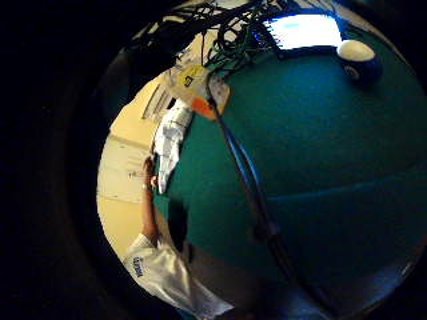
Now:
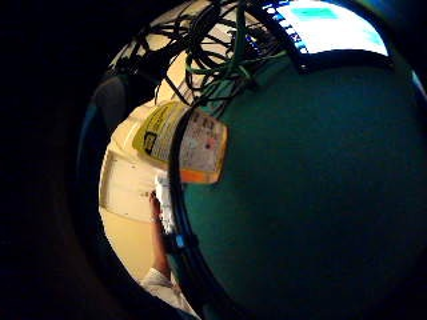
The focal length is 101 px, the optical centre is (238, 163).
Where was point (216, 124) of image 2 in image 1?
[224, 84]
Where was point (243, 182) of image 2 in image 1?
[239, 110]
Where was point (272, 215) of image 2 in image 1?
[254, 117]
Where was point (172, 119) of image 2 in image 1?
[199, 75]
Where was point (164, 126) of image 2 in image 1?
[195, 77]
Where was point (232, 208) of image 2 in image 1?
[231, 125]
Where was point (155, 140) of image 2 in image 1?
[189, 83]
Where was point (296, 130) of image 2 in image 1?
[269, 84]
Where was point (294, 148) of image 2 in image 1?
[266, 91]
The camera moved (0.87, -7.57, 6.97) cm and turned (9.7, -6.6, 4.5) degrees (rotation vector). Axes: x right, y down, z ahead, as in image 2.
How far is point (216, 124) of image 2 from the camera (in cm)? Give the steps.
Match in image 1: (224, 84)
Lens distortion: too large to triangulate
Estimated depth ≈ 12.9 cm
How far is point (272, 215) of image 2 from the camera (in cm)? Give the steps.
Match in image 1: (254, 117)
Lens distortion: too large to triangulate
Estimated depth ≈ 6.2 cm
